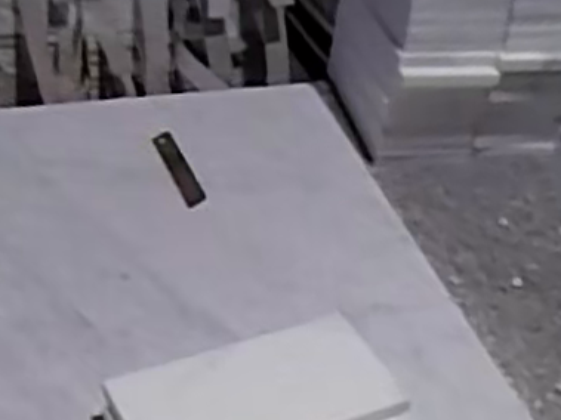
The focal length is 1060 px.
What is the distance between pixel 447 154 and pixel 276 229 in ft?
0.55

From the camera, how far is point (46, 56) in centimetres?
172.1

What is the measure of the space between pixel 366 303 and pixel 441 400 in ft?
0.30

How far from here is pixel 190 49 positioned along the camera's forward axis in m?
1.85

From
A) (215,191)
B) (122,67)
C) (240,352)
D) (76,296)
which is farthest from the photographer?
(122,67)

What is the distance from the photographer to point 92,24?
1925 mm

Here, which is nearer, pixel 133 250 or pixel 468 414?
pixel 468 414

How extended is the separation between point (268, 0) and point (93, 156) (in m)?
1.03

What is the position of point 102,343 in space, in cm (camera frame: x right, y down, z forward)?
(-10.9, 8.2, 64.5)

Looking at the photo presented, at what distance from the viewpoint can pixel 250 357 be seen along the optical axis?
0.59 m

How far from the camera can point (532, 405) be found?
0.65 m

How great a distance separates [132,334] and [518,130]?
38.9 centimetres

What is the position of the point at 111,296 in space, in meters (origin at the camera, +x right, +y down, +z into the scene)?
(-0.108, 0.056, 0.672)

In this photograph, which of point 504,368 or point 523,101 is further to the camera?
point 523,101

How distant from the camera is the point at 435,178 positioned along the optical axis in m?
0.84

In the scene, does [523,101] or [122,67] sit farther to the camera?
[122,67]

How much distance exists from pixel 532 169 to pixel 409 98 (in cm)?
12.8

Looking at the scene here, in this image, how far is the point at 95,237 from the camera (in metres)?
0.72

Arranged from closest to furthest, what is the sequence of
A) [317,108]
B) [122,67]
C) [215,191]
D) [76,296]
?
1. [76,296]
2. [215,191]
3. [317,108]
4. [122,67]

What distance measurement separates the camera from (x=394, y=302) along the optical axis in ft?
2.32

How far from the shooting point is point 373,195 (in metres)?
0.81

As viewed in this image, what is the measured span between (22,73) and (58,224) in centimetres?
110.9

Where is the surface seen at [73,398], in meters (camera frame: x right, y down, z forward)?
(-0.119, 0.108, 0.601)
